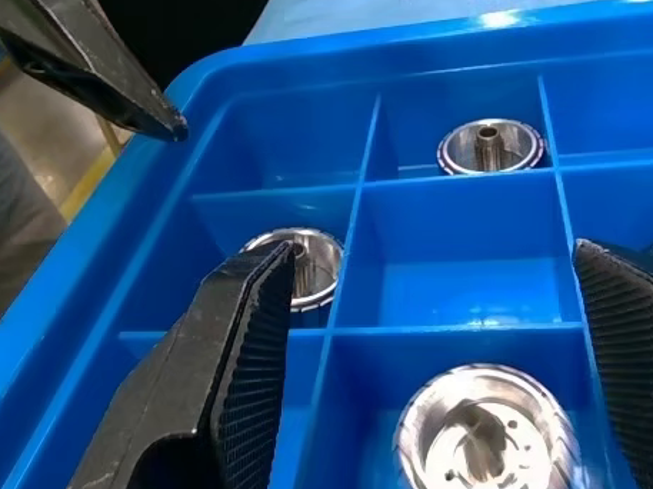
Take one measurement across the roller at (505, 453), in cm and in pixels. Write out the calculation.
Actual size ≈ 3.9 cm
Edge pixels: (397, 453), (577, 453)
Size in the image = 577 - 397 = 180 px
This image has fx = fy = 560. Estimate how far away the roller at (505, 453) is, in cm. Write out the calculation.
Distance = focal length · actual size / size in the image = 560 · 3.9 / 180 = 12.1 cm
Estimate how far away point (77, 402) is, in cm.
12.2
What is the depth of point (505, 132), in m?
0.18
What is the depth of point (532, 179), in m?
0.15
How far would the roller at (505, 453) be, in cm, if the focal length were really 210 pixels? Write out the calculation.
Distance = focal length · actual size / size in the image = 210 · 3.9 / 180 = 4.5 cm
